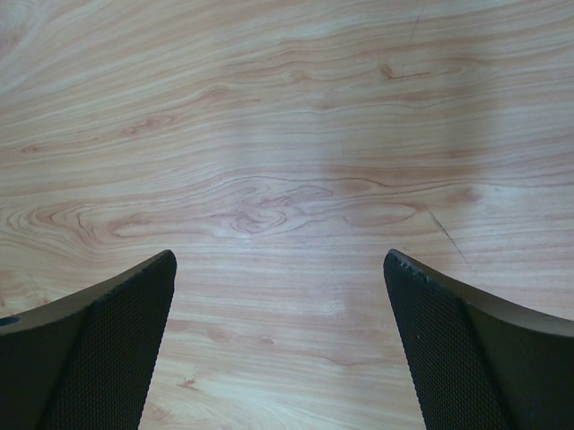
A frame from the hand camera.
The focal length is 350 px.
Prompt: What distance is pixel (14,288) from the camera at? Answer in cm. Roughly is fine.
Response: Its depth is about 40 centimeters.

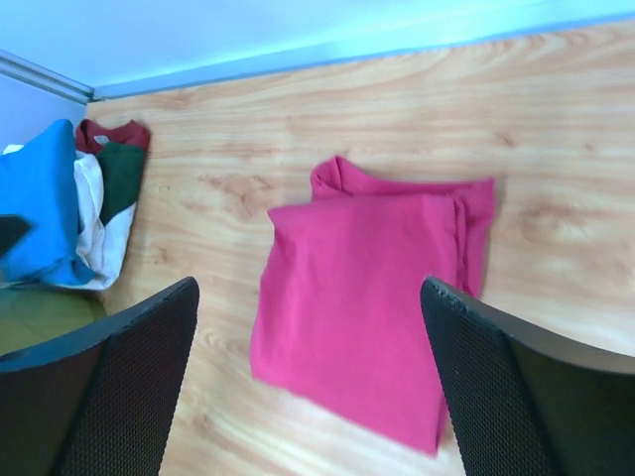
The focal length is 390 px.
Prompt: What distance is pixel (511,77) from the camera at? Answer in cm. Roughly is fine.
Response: Its depth is about 32 centimeters.

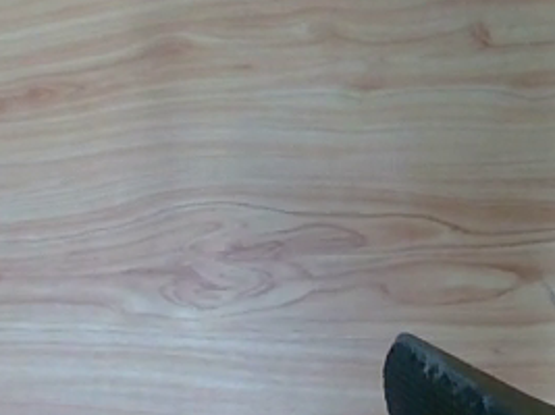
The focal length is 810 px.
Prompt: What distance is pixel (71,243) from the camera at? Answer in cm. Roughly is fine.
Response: Its depth is about 33 centimeters.

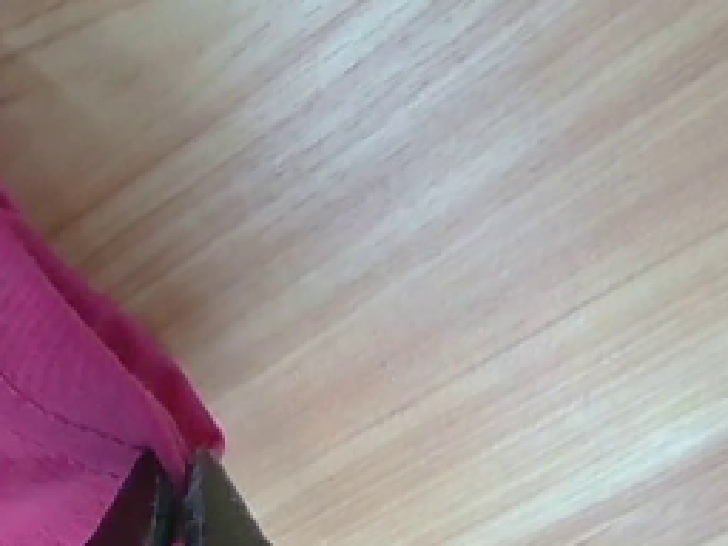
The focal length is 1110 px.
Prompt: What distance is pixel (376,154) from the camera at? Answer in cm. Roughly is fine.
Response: Its depth is about 15 centimeters.

